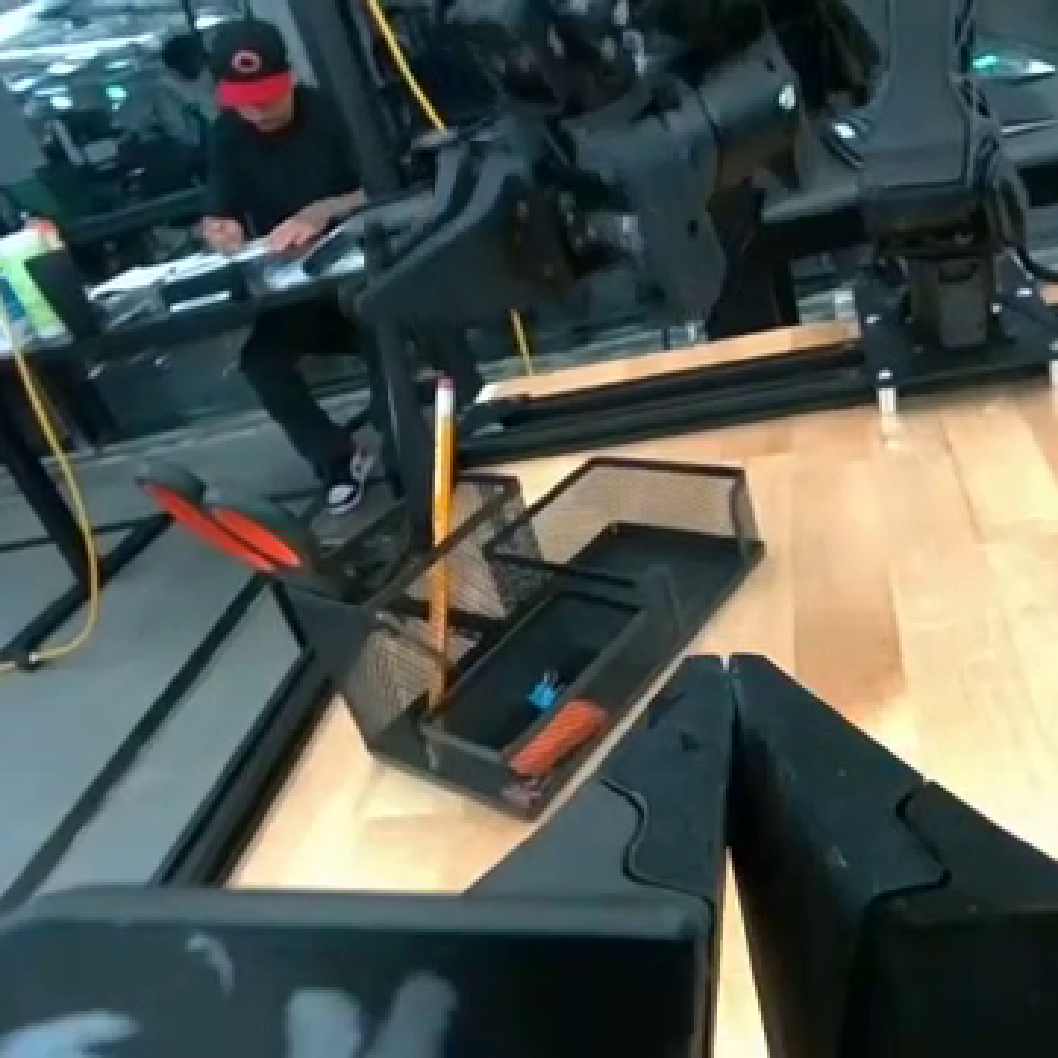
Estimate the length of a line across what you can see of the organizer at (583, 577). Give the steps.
Real span: about 22.2 cm
Opposite edges: (365, 736), (746, 481)
Span in the image = sqrt((746 - 365)^2 + (736 - 481)^2) = 458 px
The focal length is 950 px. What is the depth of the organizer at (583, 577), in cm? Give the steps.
Distance from the camera = focal length * real span / span in the image = 950 * 22.2 / 458 = 46.0 cm
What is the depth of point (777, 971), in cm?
8.0
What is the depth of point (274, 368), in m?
2.463
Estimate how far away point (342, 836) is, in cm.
41.0
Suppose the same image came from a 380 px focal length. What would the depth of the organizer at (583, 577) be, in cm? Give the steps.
Distance from the camera = focal length * real span / span in the image = 380 * 22.2 / 458 = 18.4 cm
